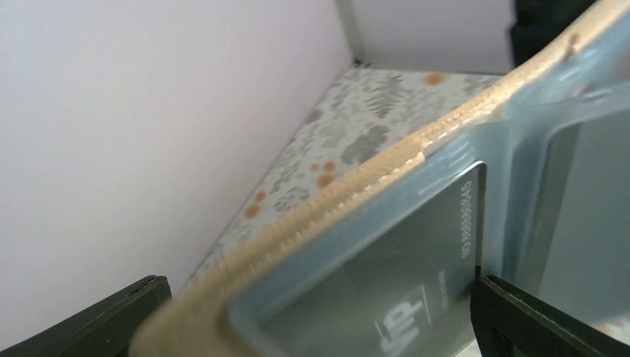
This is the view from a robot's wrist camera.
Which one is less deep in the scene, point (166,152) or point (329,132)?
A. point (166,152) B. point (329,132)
A
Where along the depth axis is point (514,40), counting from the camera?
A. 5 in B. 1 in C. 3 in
A
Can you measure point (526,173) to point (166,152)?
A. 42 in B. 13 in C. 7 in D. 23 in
D
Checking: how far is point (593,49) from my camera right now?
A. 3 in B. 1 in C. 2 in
A
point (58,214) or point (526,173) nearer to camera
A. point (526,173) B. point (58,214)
A
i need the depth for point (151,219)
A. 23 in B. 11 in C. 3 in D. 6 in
A
